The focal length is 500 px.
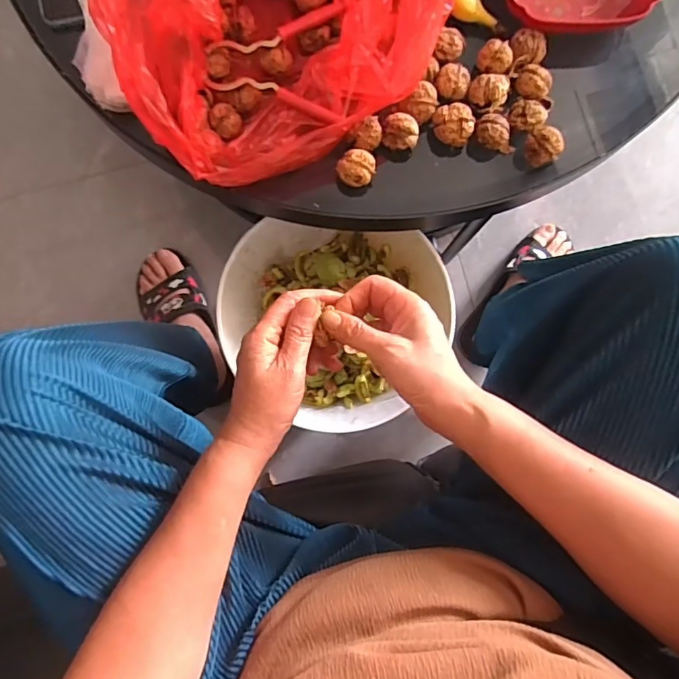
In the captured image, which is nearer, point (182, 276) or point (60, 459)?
point (60, 459)

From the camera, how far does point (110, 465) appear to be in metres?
0.365

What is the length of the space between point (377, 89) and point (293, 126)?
8.7cm

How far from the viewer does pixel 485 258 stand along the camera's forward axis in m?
0.889

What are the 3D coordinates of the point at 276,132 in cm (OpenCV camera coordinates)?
(-6.1, -19.8, 48.7)

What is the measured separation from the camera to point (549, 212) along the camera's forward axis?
0.882m

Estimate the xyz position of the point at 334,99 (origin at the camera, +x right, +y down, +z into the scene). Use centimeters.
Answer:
(-0.5, -23.3, 49.3)

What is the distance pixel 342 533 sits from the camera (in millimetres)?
449

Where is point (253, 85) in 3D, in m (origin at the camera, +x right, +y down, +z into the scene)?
(-0.084, -0.247, 0.493)

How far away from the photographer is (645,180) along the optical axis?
889 mm

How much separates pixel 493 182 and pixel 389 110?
0.136m

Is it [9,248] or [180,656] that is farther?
[9,248]

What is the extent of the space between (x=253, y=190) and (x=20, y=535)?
14.60 inches

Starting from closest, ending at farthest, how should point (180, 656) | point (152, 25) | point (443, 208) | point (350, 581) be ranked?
point (180, 656) → point (350, 581) → point (152, 25) → point (443, 208)

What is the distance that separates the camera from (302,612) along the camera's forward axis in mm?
357

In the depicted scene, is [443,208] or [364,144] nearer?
[364,144]

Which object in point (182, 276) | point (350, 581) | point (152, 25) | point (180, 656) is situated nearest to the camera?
point (180, 656)

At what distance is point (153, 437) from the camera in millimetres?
417

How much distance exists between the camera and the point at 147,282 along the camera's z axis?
0.850 metres

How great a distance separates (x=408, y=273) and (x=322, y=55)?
25.8cm

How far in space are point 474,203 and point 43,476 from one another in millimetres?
482

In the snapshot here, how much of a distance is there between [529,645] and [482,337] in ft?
1.815

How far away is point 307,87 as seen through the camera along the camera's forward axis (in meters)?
0.489
